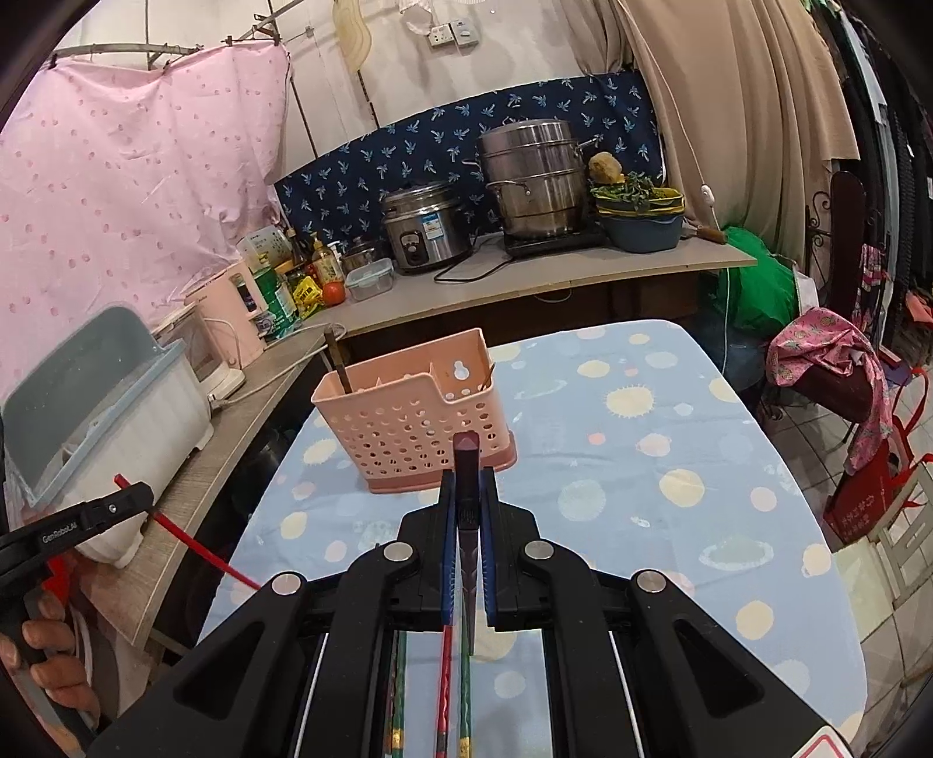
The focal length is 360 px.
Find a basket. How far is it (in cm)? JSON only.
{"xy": [416, 396], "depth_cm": 33.8}
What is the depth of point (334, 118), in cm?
104.3
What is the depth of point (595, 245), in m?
0.872
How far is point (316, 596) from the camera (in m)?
0.064
